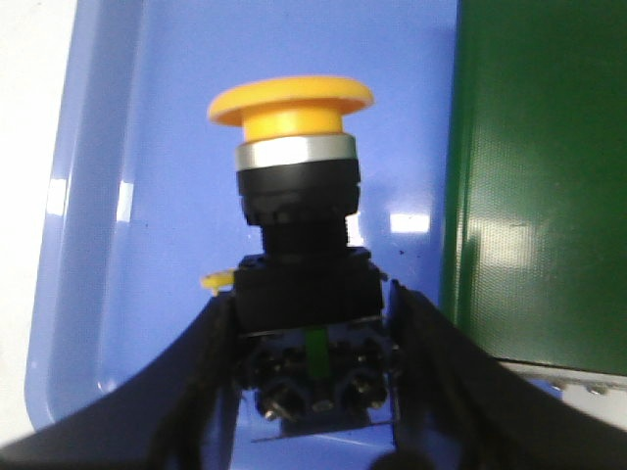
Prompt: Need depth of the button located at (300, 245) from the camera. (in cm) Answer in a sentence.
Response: Seen from the camera, the button located at (300, 245) lies at a depth of 11.0 cm.

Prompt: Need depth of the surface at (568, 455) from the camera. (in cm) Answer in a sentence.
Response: Seen from the camera, the surface at (568, 455) lies at a depth of 5.7 cm.

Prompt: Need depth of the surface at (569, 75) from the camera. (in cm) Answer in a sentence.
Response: Seen from the camera, the surface at (569, 75) lies at a depth of 18.5 cm.

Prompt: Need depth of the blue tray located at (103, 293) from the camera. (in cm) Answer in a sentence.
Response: Seen from the camera, the blue tray located at (103, 293) lies at a depth of 28.2 cm.

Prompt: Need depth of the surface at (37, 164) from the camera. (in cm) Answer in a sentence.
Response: Seen from the camera, the surface at (37, 164) lies at a depth of 30.0 cm.

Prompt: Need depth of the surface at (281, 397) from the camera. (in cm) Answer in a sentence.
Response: Seen from the camera, the surface at (281, 397) lies at a depth of 10.7 cm.

